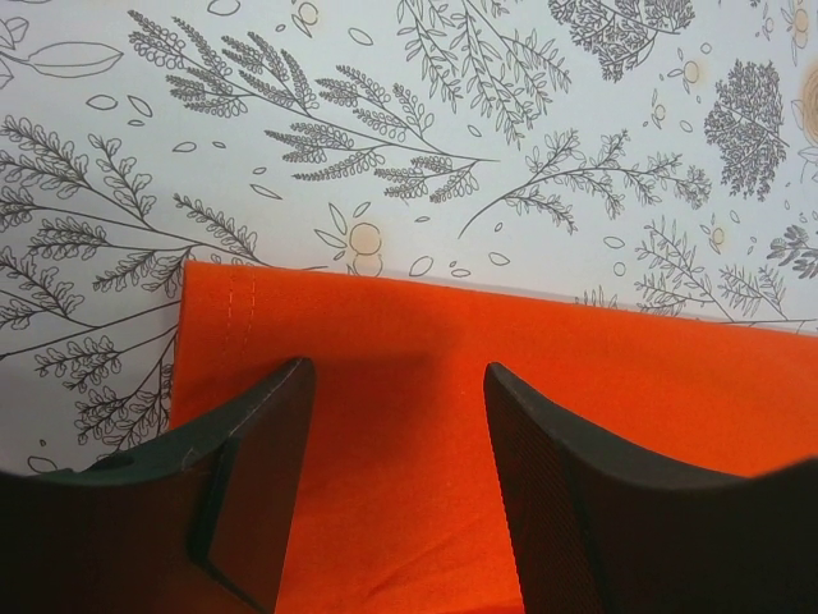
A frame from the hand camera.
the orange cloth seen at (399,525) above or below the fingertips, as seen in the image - below
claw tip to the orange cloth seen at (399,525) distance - 6 cm
